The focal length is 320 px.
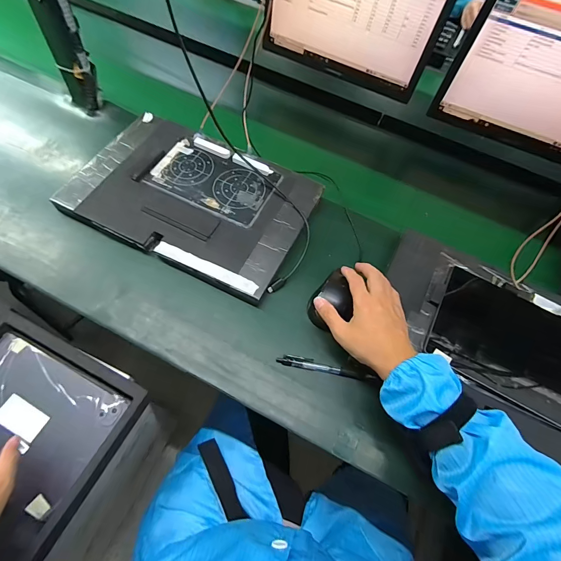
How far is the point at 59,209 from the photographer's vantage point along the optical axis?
51.6 centimetres

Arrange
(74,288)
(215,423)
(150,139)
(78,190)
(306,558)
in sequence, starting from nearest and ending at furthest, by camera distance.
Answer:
(306,558)
(74,288)
(78,190)
(150,139)
(215,423)

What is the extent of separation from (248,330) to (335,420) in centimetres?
17.3

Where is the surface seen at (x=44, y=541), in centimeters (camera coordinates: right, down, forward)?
(-29.7, 32.8, 40.1)

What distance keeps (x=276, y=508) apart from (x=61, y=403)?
1.218 ft

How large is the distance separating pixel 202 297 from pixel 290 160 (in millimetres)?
442

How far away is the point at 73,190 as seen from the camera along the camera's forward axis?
0.527 metres

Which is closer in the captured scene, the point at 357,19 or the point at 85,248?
the point at 85,248

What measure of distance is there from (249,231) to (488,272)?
1.334ft

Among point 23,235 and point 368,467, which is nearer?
point 368,467

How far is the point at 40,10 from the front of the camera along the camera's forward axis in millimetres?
511

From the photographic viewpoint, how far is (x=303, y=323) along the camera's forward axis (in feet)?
1.605

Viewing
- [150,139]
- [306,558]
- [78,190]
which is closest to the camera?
[306,558]

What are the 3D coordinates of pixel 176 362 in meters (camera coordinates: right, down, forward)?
(-0.145, 0.114, 0.443)

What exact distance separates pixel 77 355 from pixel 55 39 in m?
0.534

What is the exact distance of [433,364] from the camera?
38.2cm

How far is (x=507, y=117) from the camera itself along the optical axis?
64.3 cm

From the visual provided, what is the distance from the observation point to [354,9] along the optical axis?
2.036 ft

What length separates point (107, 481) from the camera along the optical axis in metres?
0.656

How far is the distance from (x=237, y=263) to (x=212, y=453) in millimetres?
336

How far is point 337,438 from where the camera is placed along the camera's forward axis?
41.8cm

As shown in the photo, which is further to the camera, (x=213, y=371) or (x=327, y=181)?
(x=327, y=181)

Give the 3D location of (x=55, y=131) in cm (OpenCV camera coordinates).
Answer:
(-43.9, -29.2, 62.4)
